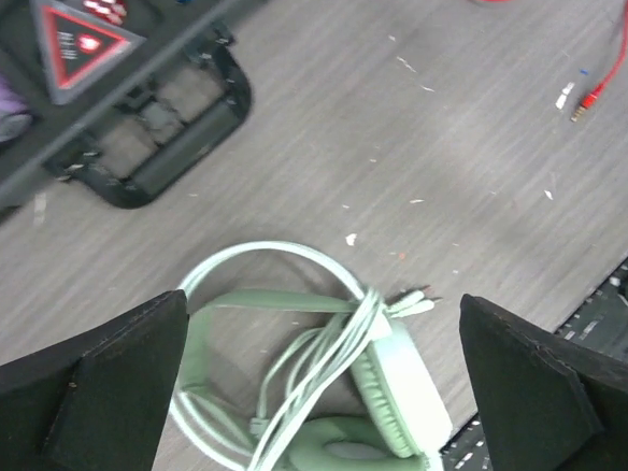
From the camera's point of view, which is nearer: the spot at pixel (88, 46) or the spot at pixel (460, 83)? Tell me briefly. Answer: Should be the spot at pixel (88, 46).
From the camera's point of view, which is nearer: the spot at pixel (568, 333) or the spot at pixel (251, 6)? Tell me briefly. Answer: Should be the spot at pixel (251, 6).
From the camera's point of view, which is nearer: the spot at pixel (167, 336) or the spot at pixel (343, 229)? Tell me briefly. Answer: Should be the spot at pixel (167, 336).
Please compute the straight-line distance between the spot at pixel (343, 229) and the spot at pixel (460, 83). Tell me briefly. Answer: I get 16.2 centimeters.
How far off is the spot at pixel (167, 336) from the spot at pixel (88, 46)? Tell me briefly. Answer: Around 26.4 centimeters.
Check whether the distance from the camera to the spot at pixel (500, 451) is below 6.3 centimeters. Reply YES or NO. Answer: NO.
